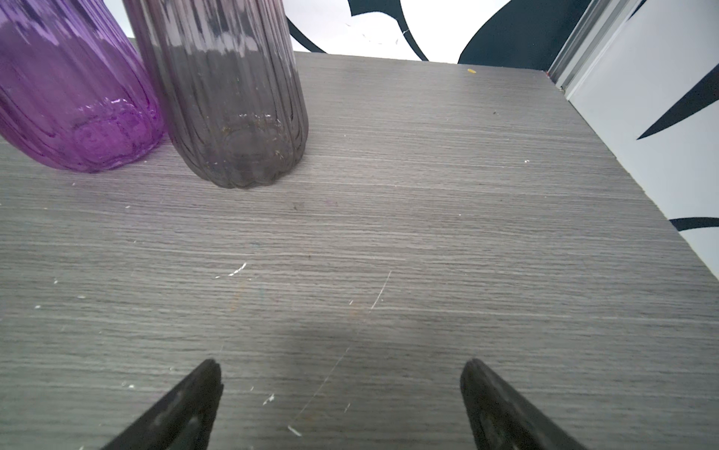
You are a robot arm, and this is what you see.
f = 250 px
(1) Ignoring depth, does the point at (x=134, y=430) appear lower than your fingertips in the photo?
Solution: Yes
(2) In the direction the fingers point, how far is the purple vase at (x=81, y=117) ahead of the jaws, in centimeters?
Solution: 13.1 centimeters
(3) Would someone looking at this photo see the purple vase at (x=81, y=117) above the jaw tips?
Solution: Yes
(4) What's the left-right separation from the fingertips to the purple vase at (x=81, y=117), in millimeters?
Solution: Left: 181 millimeters
